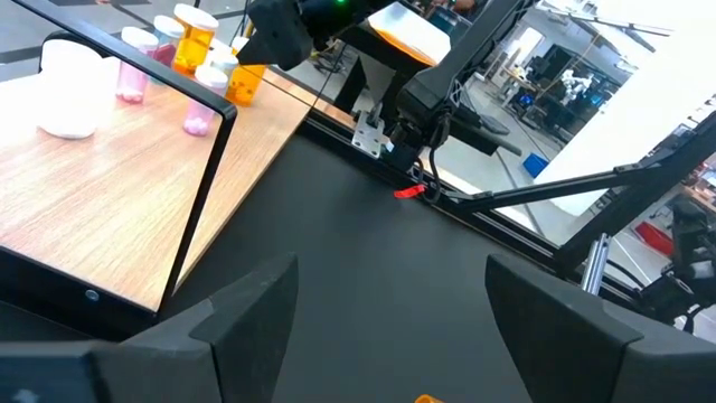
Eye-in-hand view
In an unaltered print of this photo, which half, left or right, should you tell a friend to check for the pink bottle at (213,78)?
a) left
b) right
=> a
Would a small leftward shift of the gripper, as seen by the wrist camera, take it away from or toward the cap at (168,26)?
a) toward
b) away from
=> a
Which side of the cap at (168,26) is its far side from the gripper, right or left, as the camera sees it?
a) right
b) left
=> b
